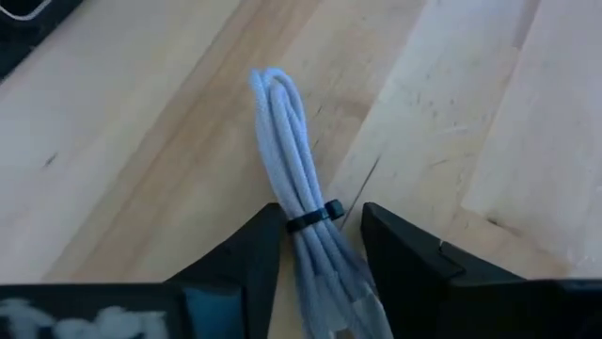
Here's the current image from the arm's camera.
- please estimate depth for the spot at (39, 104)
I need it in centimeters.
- approx. 10.4 centimeters
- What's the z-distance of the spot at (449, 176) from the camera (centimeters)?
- approx. 9.8 centimeters
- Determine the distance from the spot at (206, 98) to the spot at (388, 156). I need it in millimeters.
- approx. 64 millimeters
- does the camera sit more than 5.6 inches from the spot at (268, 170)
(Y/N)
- N
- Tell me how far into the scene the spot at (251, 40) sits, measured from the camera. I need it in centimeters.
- approx. 11.1 centimeters
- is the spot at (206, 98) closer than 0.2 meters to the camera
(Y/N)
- Y
